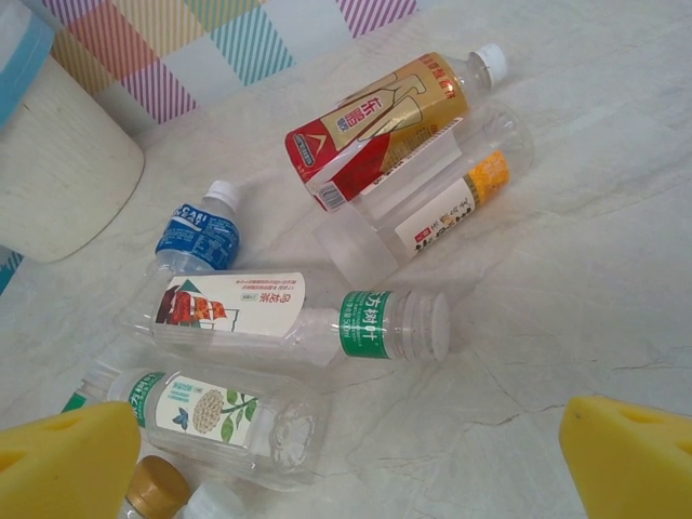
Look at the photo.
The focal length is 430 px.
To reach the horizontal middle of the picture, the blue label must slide right.
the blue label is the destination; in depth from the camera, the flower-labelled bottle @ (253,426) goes farther
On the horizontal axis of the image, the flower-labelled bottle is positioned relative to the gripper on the left.
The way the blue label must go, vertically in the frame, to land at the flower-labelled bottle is down.
